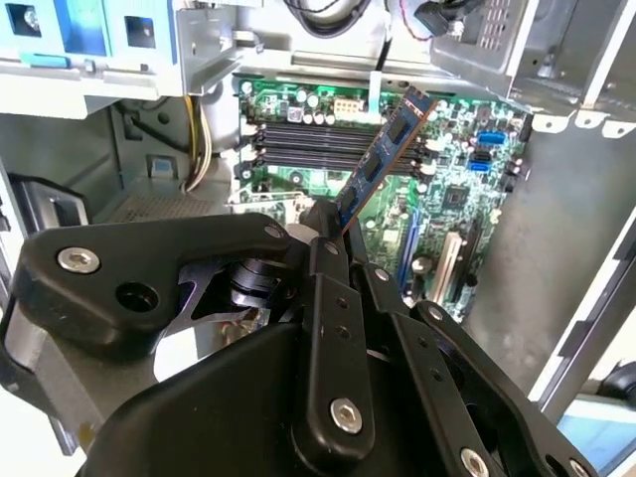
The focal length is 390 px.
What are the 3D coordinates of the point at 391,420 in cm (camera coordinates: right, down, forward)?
(1.4, 3.5, 7.4)

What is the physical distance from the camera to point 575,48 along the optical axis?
29.1 cm

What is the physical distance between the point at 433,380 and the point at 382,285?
42mm

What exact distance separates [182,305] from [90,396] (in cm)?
3.2

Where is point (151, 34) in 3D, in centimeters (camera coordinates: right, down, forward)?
(-6.6, -8.2, 15.6)

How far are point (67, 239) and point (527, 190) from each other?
35.0cm

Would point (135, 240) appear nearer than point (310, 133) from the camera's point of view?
Yes

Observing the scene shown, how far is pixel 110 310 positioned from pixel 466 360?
0.274 ft

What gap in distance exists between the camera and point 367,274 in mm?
120

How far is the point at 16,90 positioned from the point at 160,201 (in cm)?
15.1

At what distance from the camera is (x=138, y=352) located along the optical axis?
0.223 ft

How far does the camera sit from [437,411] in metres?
0.071

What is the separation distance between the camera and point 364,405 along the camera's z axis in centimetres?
6.7

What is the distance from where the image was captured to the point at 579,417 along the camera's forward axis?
49.5 cm

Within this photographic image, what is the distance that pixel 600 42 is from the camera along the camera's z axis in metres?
0.267

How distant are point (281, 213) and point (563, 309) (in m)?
0.240

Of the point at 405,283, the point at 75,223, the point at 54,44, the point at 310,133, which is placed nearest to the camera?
the point at 54,44

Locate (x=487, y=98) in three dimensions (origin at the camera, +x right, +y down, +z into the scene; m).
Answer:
(0.140, -0.114, 0.321)

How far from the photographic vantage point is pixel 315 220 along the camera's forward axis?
0.144m

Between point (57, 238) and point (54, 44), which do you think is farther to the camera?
point (54, 44)

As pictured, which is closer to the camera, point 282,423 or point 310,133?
point 282,423

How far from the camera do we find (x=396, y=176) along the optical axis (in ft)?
1.147

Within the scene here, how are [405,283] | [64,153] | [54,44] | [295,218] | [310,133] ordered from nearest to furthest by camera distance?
1. [54,44]
2. [64,153]
3. [310,133]
4. [295,218]
5. [405,283]
